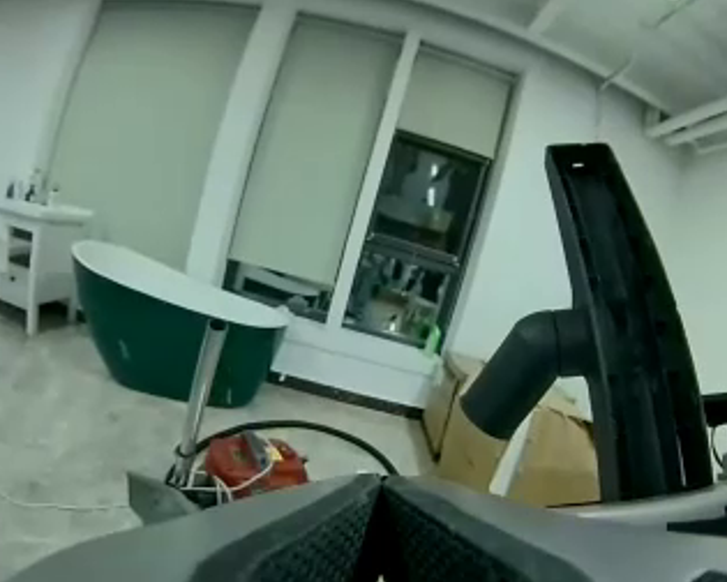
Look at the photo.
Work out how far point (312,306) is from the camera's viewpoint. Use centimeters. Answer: 247.2 centimeters or so.
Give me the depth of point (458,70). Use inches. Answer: Around 86.0 inches.
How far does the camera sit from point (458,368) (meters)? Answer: About 1.802 meters.
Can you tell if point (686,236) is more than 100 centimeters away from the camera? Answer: Yes.
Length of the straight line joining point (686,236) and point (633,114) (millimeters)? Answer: Roughly 982 millimeters.
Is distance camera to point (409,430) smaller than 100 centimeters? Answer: No.
